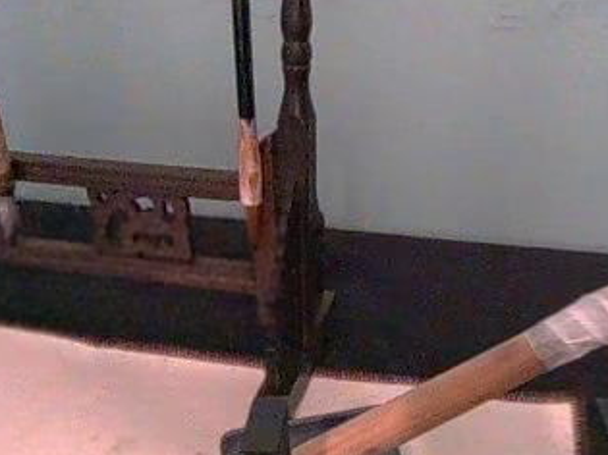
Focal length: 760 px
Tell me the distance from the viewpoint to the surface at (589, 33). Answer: 418 mm
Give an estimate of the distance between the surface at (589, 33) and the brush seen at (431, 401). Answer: 282 mm
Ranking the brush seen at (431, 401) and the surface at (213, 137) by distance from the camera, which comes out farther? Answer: the surface at (213, 137)
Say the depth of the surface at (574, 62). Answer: 428 mm
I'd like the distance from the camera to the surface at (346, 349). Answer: 397 mm
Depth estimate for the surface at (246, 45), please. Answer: 299 mm
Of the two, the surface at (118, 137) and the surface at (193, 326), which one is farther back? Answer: the surface at (118, 137)
